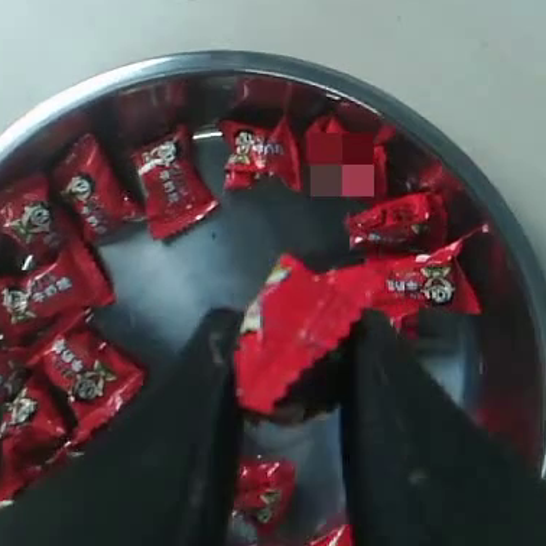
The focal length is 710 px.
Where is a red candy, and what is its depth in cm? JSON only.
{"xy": [179, 200], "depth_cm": 27.3}
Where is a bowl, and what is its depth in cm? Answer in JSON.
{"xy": [500, 367], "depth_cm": 25.5}
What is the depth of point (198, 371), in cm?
9.0
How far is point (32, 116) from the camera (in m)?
0.256
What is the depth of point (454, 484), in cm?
7.0
